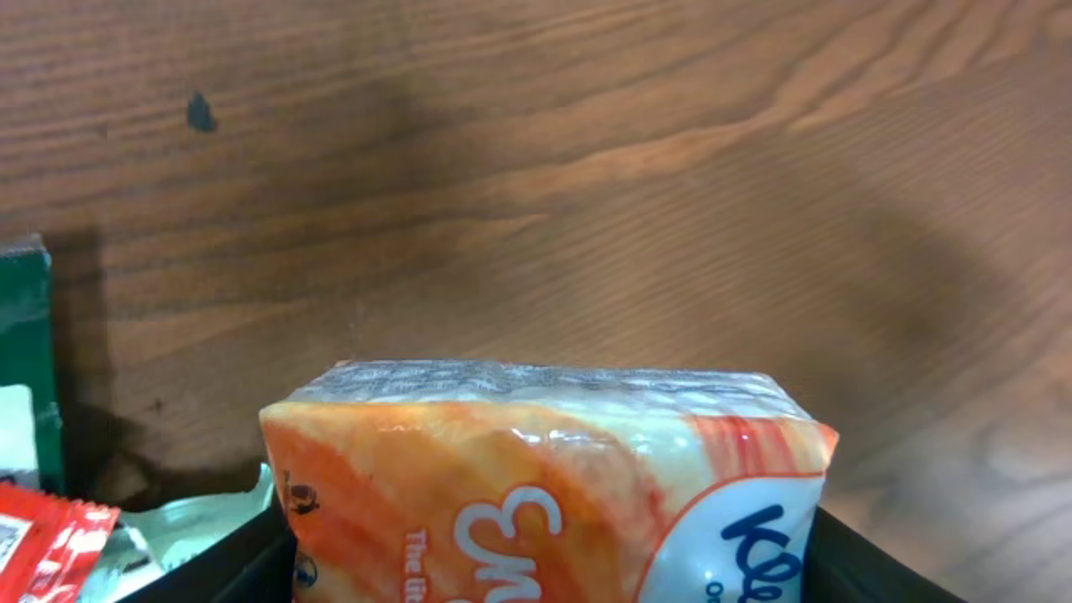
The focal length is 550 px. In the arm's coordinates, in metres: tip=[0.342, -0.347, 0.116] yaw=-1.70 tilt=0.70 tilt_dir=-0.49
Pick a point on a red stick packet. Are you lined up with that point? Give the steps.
Red stick packet: at (54, 528)
Going straight down, the gripper lands at: (533, 494)
Offset right in the image ~ -0.110 m
Offset up in the image ~ -0.018 m
Image right, in the arm's axes = (cos(yaw), sin(yaw)) = (cos(-1.70), sin(-1.70)) = (-0.129, -0.992)
Image up, in the arm's axes = (-sin(yaw), cos(yaw)) = (0.992, -0.129)
Move = offset right * image right + offset up * image up = -0.110 * (-0.129, -0.992) + (-0.018) * (0.992, -0.129) = (-0.004, 0.111) m
Target = tip + move = (0.342, -0.347) + (-0.004, 0.111) = (0.338, -0.236) m
Length of the move = sqrt((-0.004)**2 + 0.111**2) = 0.111 m
Lined up (within 0.02 m)? 0.111 >= 0.02, so no
